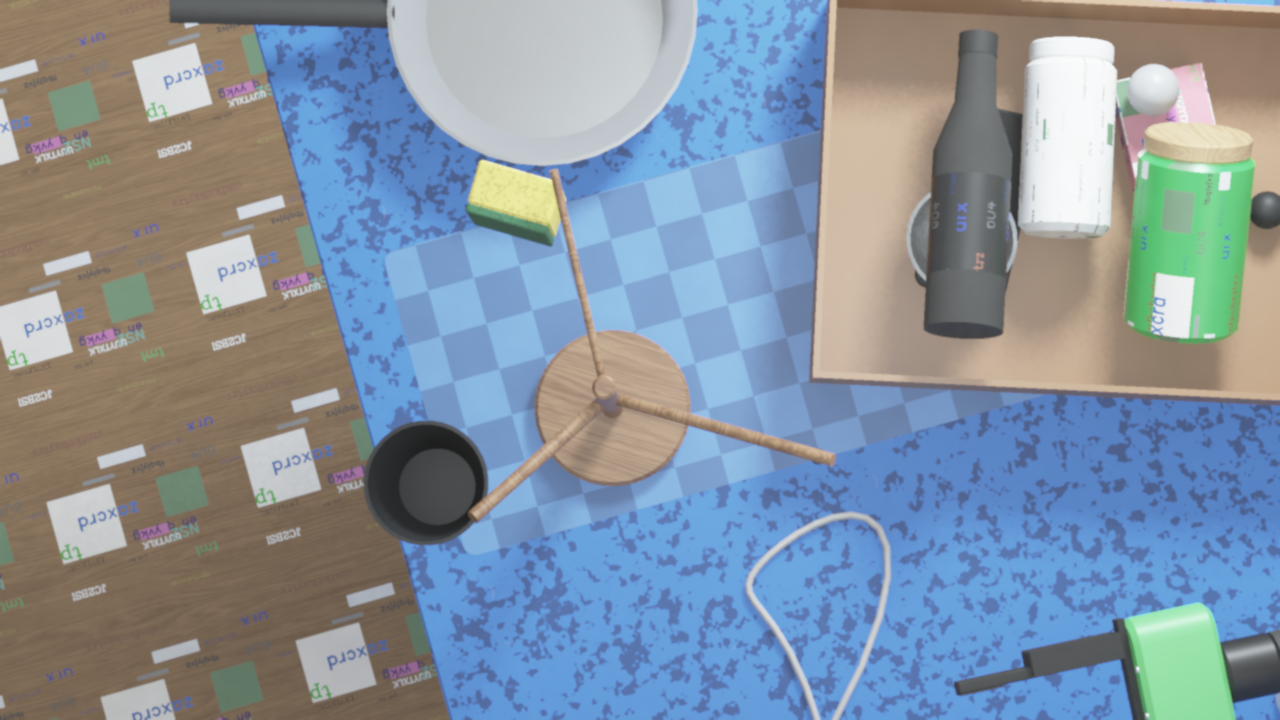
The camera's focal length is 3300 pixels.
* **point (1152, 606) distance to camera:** 2.56 meters
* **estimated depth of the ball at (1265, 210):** 2.55 meters
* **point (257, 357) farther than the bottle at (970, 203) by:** 1.00 meters
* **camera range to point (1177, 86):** 2.52 meters
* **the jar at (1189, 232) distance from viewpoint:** 2.47 meters
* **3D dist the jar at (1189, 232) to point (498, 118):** 0.54 meters
